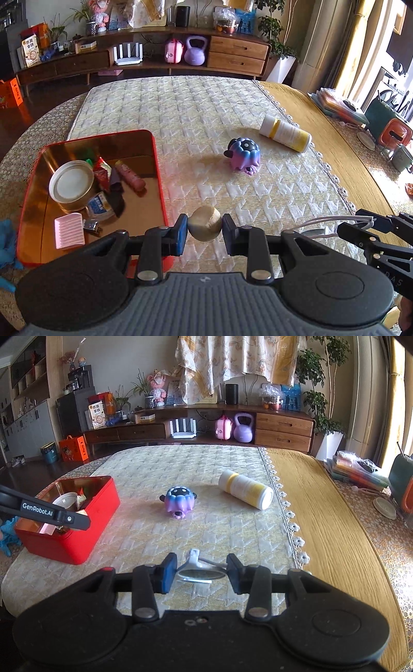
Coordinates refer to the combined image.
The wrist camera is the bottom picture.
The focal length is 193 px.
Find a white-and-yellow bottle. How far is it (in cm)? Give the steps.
Pixel: (246, 489)
Opposite edges: (240, 500), (250, 478)
Span in pixels = √((250 − 240)² + (500 − 478)²) = 24 px
True span ≈ 4.5 cm
Distance from the camera = focal length × true span / span in pixels = 193 × 4.5 / 24 = 36.2 cm
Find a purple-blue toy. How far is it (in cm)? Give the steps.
Pixel: (179, 500)
Opposite edges: (169, 488), (189, 512)
Span in pixels = √((189 − 169)² + (512 − 488)²) = 31 px
True span ≈ 5.2 cm
Distance from the camera = focal length × true span / span in pixels = 193 × 5.2 / 31 = 32.4 cm
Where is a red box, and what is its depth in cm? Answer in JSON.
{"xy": [75, 540], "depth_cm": 23.9}
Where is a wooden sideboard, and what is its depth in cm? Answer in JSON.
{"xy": [207, 426], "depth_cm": 186.8}
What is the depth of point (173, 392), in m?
1.70
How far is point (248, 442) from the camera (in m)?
1.58
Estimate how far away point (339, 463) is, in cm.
44.1
